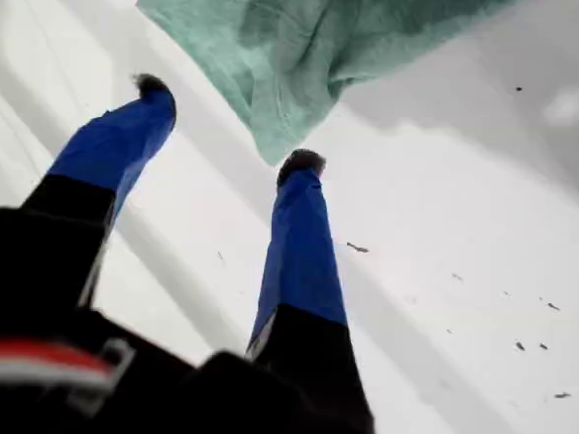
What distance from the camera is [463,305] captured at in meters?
0.201

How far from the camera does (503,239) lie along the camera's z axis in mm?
179

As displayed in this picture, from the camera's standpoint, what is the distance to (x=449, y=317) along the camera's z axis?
208 mm

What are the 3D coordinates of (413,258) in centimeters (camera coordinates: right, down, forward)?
(5.3, 1.8, 20.8)

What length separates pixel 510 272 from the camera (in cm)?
18.2

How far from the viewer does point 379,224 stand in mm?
213

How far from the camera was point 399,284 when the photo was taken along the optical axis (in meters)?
0.219

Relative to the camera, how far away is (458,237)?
0.191 metres

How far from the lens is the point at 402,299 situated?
22.1 centimetres

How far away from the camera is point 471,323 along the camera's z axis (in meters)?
0.202

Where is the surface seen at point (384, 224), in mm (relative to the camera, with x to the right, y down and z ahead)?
(41, 3, 211)
